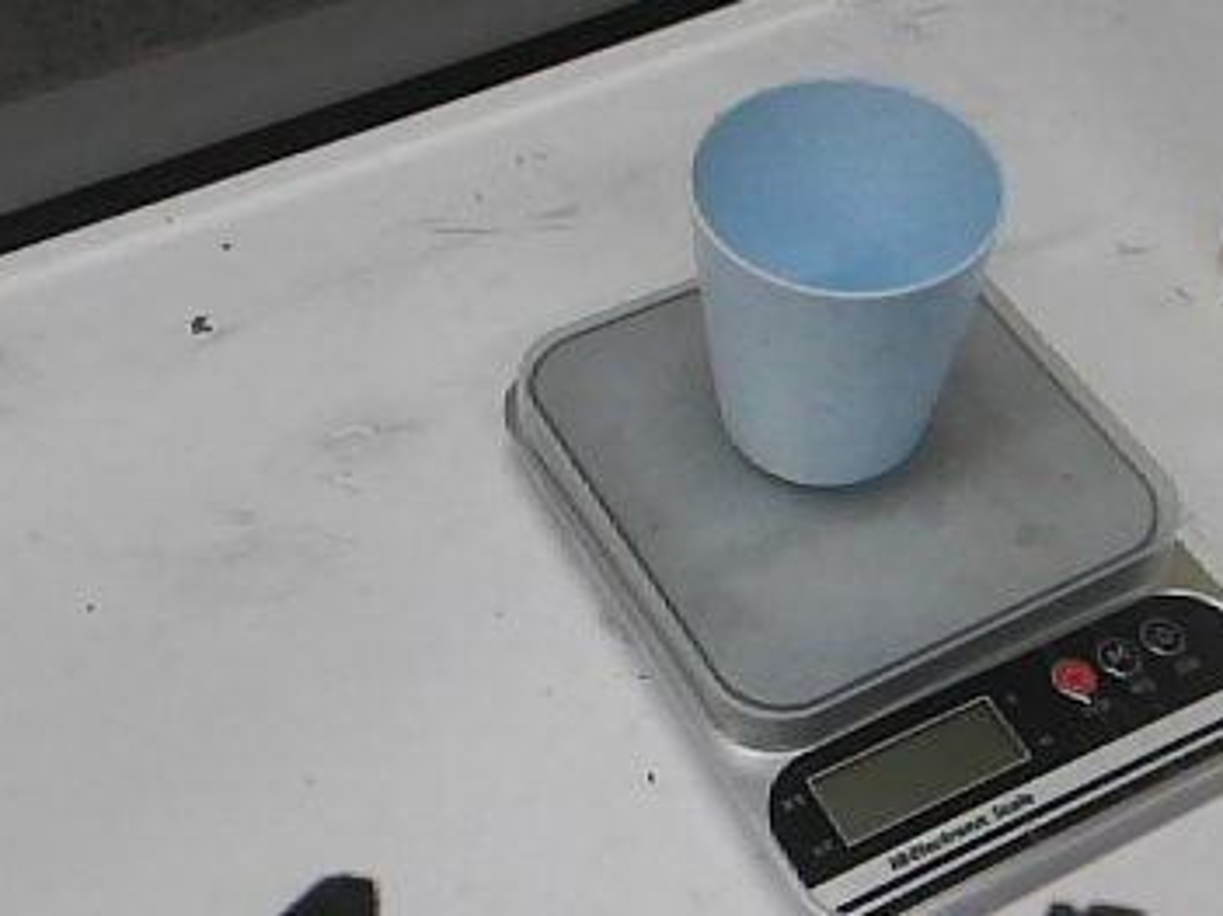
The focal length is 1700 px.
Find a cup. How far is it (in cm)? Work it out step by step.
Location: (848, 193)
Edges: (846, 81), (846, 482)
Span in pixels = 482 - 81 = 401 px
Real span ≈ 9.9 cm
Depth = focal length * real span / span in pixels = 1700 * 9.9 / 401 = 42.0 cm
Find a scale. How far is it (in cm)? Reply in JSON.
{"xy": [963, 670], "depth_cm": 43.8}
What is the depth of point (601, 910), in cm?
42.2
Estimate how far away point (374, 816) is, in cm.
43.6
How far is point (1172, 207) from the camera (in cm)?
58.0
